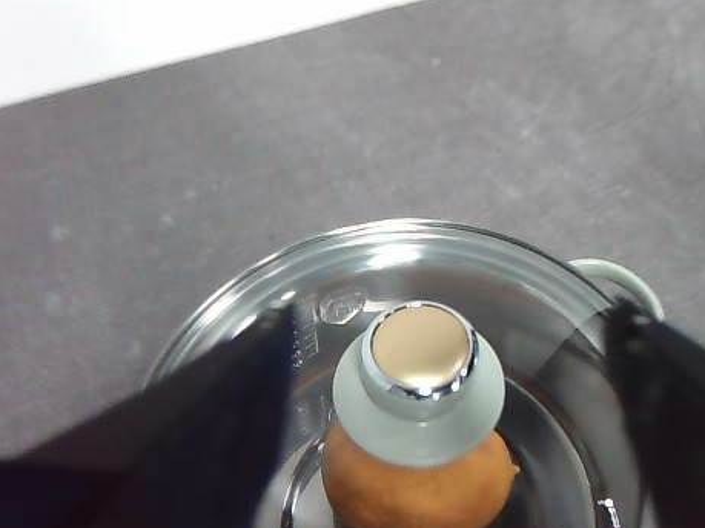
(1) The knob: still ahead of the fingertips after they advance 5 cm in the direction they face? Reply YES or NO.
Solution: YES.
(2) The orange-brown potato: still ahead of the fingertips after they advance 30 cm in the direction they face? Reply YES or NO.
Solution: NO.
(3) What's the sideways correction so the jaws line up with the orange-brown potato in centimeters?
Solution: Around 1.4 cm left.
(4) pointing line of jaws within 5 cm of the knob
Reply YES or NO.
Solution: NO.
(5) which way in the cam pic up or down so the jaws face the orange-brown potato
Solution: Move down in the image.
